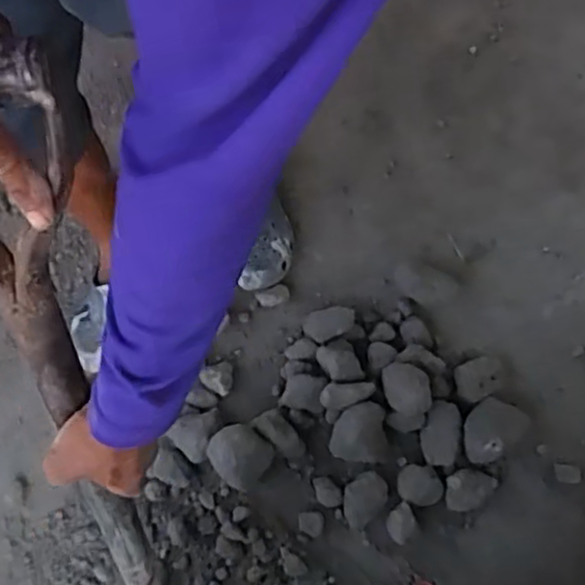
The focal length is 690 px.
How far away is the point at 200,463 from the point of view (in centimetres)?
111.0

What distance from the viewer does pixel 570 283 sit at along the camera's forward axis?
1.235 m

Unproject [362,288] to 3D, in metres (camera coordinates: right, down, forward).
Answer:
(0.118, -0.008, 1.197)

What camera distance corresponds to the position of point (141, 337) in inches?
15.97

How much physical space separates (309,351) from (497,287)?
351 millimetres

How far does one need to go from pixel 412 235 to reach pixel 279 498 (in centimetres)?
50.0

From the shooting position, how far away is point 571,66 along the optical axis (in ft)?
4.436

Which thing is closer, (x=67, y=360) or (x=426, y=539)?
(x=67, y=360)

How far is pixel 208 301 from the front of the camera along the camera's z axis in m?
0.383

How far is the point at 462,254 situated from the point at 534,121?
29.7cm

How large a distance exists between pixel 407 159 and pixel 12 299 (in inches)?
37.82

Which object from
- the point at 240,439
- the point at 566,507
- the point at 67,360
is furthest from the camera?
the point at 566,507

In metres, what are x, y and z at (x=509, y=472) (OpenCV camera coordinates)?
(0.354, 0.294, 1.166)

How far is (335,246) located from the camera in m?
1.216

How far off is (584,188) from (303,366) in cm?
60.6

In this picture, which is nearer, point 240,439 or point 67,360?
point 67,360

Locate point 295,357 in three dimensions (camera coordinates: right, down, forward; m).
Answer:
(0.003, 0.105, 1.143)

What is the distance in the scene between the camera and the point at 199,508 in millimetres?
1095

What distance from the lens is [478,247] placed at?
1238 millimetres

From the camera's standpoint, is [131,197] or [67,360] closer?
[131,197]

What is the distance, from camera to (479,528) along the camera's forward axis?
116.1 cm

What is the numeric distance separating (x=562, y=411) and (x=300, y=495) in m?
0.455

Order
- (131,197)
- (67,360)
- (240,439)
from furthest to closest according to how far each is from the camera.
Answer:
(240,439) → (67,360) → (131,197)
